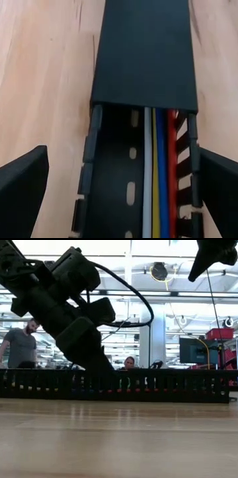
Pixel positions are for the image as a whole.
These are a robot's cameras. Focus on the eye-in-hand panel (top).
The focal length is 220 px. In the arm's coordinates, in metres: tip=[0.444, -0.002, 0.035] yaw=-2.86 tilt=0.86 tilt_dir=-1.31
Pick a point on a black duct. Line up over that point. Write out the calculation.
Black duct: pixel (145, 53)
Going straight down, the gripper lands at: (123, 159)
Offset right in the picture: about 0.012 m
Offset up in the picture: about 0.050 m
Picture right, in the arm's axes = (cos(yaw), sin(yaw)) = (cos(-2.86), sin(-2.86)) = (-0.961, -0.278)
Picture up, in the arm's axes = (-sin(yaw), cos(yaw)) = (0.278, -0.961)
Move = offset right * picture right + offset up * picture up = 0.012 * (-0.961, -0.278) + 0.050 * (0.278, -0.961) = (0.002, -0.051) m
Target = tip + move = (0.444, -0.002) + (0.002, -0.051) = (0.446, -0.053) m
Distance to move = sqrt(0.002^2 + (-0.051)^2) = 0.051 m
Already lined up (within 0.02 m)? 0.051 >= 0.02, so no
